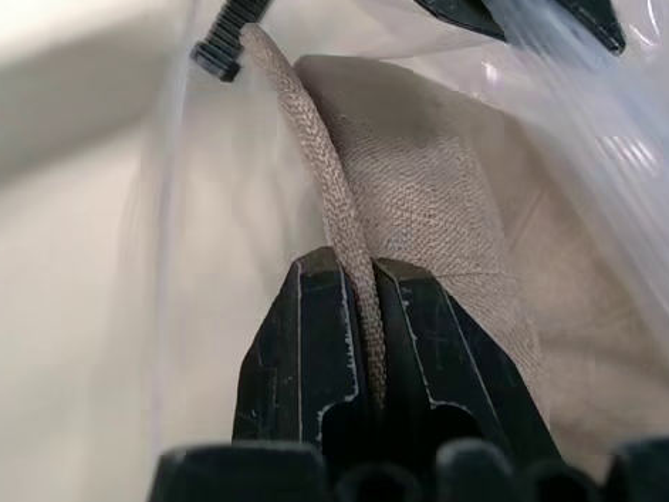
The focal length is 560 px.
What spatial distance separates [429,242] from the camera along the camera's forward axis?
0.375 feet

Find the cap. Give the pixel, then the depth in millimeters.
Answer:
(436, 194), 122 millimeters

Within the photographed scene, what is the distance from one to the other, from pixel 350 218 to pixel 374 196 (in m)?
0.026

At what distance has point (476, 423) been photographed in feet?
0.202

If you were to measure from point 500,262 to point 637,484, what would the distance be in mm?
73

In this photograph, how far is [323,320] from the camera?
7.3 cm

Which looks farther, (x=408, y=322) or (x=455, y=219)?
(x=455, y=219)

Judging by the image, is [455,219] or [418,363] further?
[455,219]

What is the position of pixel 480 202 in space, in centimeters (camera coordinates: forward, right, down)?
(13.0, 3.4, -1.1)

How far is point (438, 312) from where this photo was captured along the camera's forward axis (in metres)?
0.075

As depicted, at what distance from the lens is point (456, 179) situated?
12.8cm

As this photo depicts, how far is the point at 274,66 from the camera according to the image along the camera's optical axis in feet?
0.345

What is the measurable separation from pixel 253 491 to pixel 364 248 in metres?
0.041

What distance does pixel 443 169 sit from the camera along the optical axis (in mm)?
128

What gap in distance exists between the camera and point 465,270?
11.6cm

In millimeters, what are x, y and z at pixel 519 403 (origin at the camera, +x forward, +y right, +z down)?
(64, 21, 17)

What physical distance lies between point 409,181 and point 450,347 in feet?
0.185

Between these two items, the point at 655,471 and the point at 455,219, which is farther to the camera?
the point at 455,219
